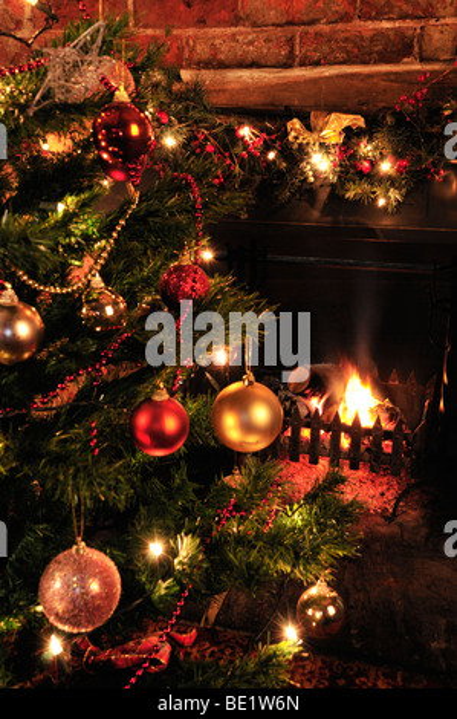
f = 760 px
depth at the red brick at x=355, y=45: 1.34 m
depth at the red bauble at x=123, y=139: 0.90 m
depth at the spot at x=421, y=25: 1.31 m
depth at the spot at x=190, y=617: 1.52 m
